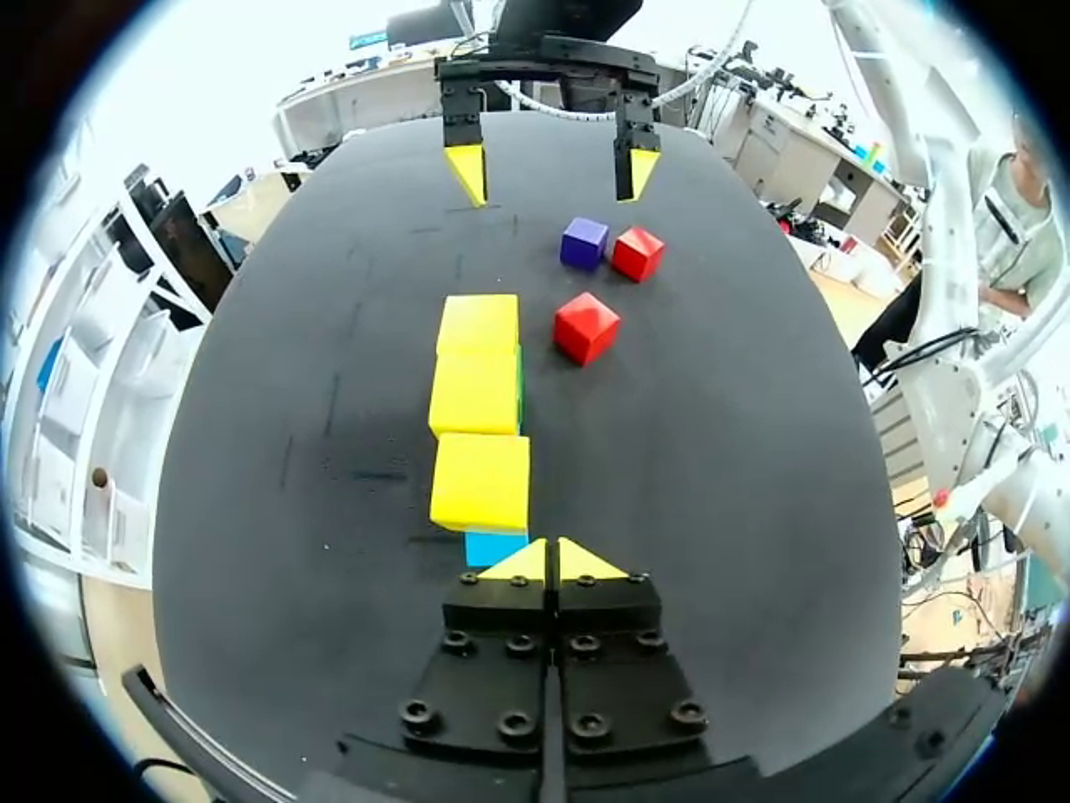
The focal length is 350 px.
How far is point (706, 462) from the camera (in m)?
0.211
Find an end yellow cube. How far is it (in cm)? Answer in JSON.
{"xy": [477, 322], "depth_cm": 13.9}
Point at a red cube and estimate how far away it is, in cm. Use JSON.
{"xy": [585, 325], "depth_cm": 21.4}
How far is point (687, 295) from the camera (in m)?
0.274
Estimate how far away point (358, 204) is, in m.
0.320
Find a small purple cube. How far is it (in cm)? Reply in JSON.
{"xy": [585, 238], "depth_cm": 25.1}
